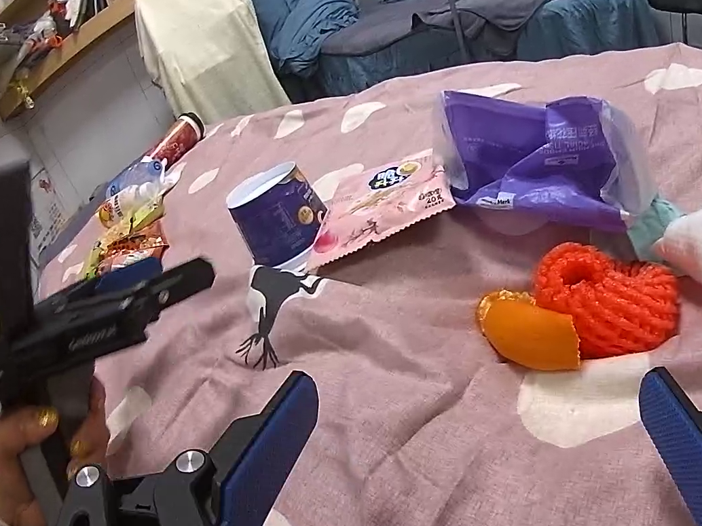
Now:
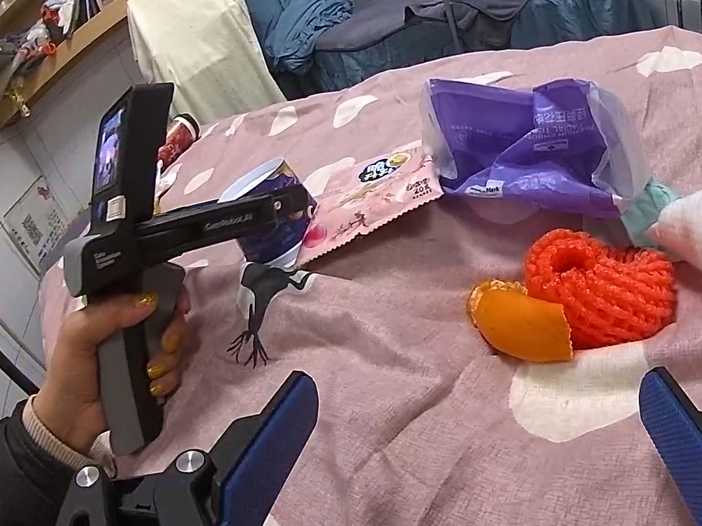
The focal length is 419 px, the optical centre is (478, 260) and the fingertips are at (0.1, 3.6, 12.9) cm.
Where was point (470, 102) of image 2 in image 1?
[483, 115]
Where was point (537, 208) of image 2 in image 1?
[546, 221]
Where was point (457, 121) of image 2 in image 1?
[469, 133]
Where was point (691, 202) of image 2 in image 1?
[696, 219]
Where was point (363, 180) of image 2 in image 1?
[373, 188]
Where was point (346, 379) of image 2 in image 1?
[358, 383]
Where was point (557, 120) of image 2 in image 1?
[568, 136]
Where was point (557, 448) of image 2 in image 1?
[565, 453]
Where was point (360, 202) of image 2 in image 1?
[372, 209]
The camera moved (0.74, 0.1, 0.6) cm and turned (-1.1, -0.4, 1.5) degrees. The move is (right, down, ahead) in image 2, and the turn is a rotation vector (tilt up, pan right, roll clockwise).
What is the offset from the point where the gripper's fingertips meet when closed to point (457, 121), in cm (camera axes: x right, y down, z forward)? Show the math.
Same point in image 1: (469, 133)
Lens distortion: too large to triangulate
Estimated depth ≈ 25.3 cm
Right of the camera ≈ -1.3 cm
Down from the camera ≈ -8.7 cm
Offset = (right, down, depth) - fingertips = (-1.3, -8.7, 25.3) - (0.1, 3.6, 12.9) = (-1.4, -12.3, 12.4) cm
If I closed now, would that point be between the fingertips? no
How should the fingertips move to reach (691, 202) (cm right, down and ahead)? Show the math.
Same point in image 1: (696, 219)
Lens distortion: too large to triangulate
Estimated depth ≈ 18.7 cm
Right of the camera ≈ 10.5 cm
Down from the camera ≈ -2.9 cm
Offset = (right, down, depth) - fingertips = (10.5, -2.9, 18.7) - (0.1, 3.6, 12.9) = (10.4, -6.5, 5.8) cm
If I closed now, would that point be between the fingertips? no
